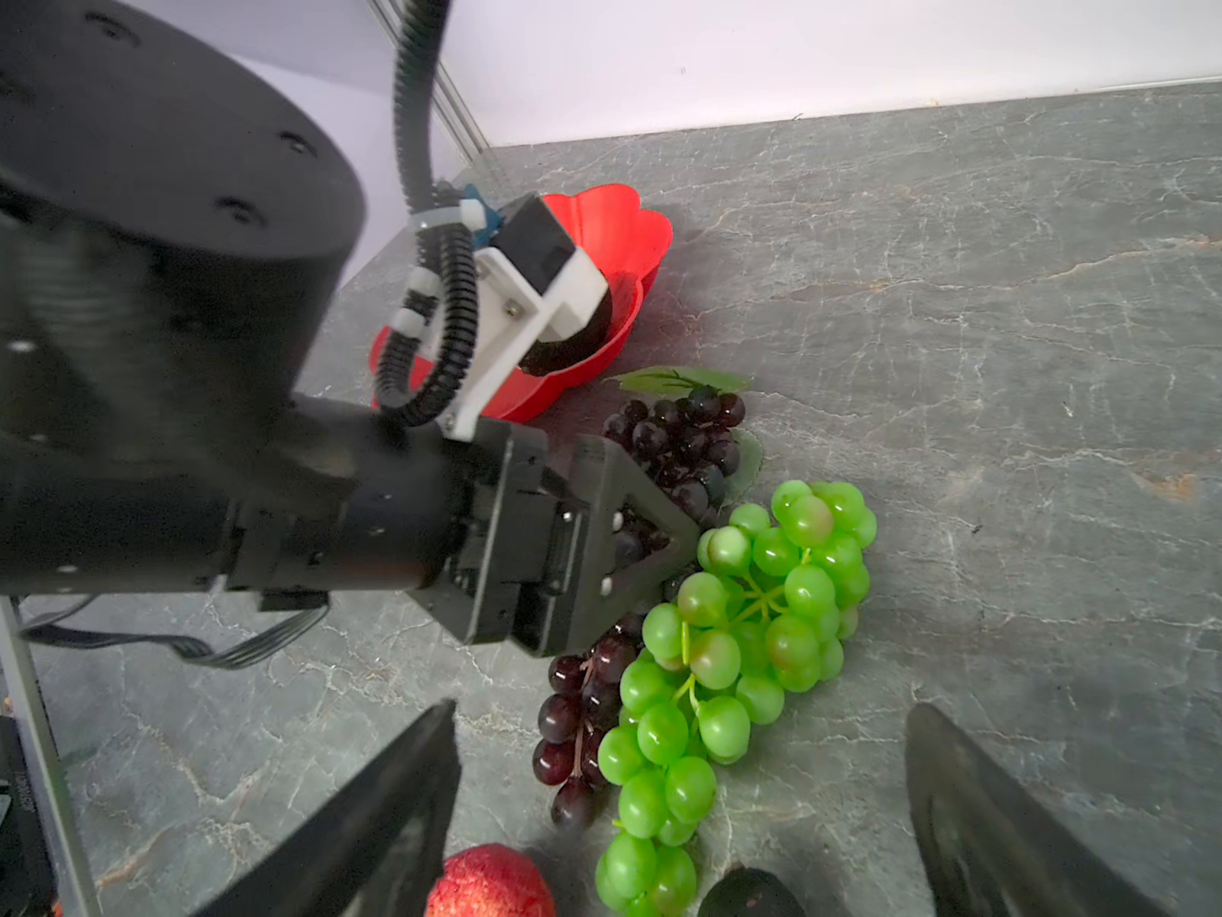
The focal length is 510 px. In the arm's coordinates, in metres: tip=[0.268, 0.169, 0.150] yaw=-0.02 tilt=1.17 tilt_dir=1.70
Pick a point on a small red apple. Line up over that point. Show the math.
Small red apple: pixel (490, 883)
Spot straight below the gripper: (795, 812)
Error right in the image ≈ -0.102 m
Error up in the image ≈ -0.019 m
Image right, in the arm's axes = (cos(yaw), sin(yaw)) = (cos(-0.02), sin(-0.02)) = (1.000, -0.020)
Image up, in the arm's axes = (-sin(yaw), cos(yaw)) = (0.020, 1.000)
Move = error right × image right + error up × image up = -0.102 × (1.000, -0.020) + (-0.019) × (0.020, 1.000) = (-0.102, -0.017) m
Target = tip + move = (0.268, 0.169) + (-0.102, -0.017) = (0.166, 0.152) m
Distance to move = √((-0.102)² + (-0.017)²) = 0.103 m
Already lined up (within 0.02 m)? 0.103 ≥ 0.02, so no
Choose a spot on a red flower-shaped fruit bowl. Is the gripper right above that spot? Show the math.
Red flower-shaped fruit bowl: pixel (622, 234)
Spot straight below the gripper: (795, 812)
Error right in the image ≈ -0.079 m
Error up in the image ≈ 0.370 m
Image right, in the arm's axes = (cos(yaw), sin(yaw)) = (cos(-0.02), sin(-0.02)) = (1.000, -0.020)
Image up, in the arm's axes = (-sin(yaw), cos(yaw)) = (0.020, 1.000)
Move = error right × image right + error up × image up = -0.079 × (1.000, -0.020) + 0.370 × (0.020, 1.000) = (-0.072, 0.372) m
Target = tip + move = (0.268, 0.169) + (-0.072, 0.372) = (0.196, 0.541) m
Distance to move = √((-0.072)² + 0.372²) = 0.379 m
Lined up (within 0.02 m)? 0.379 ≥ 0.02, so no
